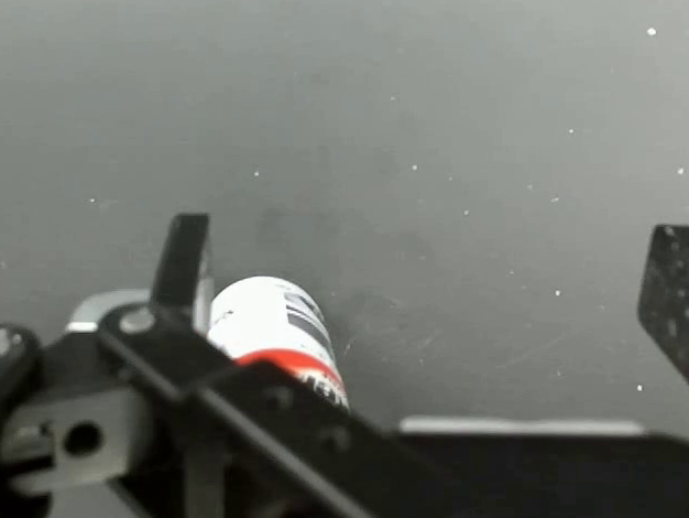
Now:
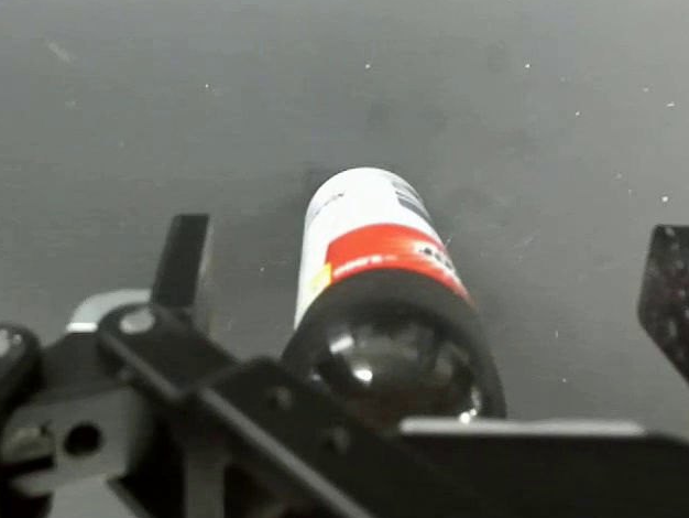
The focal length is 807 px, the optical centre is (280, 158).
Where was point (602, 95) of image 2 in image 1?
[489, 192]
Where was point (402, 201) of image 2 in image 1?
[293, 317]
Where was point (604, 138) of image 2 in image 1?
[495, 235]
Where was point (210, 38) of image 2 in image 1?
[94, 150]
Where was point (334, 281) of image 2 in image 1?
hidden
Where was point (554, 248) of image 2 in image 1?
[454, 347]
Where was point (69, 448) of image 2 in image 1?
on the gripper
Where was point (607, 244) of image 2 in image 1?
[505, 340]
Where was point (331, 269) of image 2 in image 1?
hidden
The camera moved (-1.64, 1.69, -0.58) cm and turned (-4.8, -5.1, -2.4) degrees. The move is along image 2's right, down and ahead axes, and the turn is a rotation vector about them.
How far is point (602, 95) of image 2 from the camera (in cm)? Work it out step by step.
Match in image 1: (489, 192)
Lens distortion: small
Without the rotation = (489, 192) rotated by (4.8, 5.1, 2.4) degrees = (567, 135)
Disparity in y = 135 - 95 = 40 px
Pixels from centre = 135 - 158 = -23 px
Depth = (focal length * move down - pixels from centre * move ahead) / disparity = (807 * 1.69 - (-23) * (-0.58)) / 40 = (1363.83 - 13.34) / 40 = 1350.49 / 40 = 33.8 cm
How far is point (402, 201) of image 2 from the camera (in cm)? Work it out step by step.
Match in image 1: (293, 317)
Lens distortion: small
Without the rotation = (293, 317) rotated by (4.8, 5.1, 2.4) degrees = (359, 250)
Disparity in y = 250 - 201 = 49 px
Pixels from centre = 250 - 158 = 92 px
Depth = (focal length * move down - pixels from centre * move ahead) / disparity = (807 * 1.69 - 92 * (-0.58)) / 49 = (1363.83 - (-53.36)) / 49 = 1417.19 / 49 = 28.9 cm
